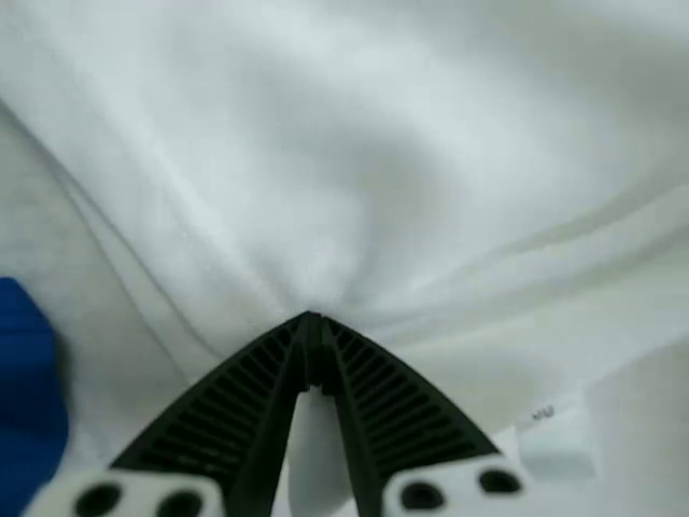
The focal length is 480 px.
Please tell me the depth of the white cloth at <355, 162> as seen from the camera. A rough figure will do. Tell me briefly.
4 in.
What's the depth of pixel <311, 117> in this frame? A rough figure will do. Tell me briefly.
Roughly 4 in from the viewpoint.
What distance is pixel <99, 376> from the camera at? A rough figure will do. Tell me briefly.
Depth: 5 in.
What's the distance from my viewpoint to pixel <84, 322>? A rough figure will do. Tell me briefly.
Roughly 5 in.
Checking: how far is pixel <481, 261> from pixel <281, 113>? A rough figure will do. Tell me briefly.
It's about 2 in.
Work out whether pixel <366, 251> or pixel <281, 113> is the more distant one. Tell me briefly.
Farther: pixel <366, 251>
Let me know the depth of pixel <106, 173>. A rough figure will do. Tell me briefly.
Roughly 5 in from the viewpoint.
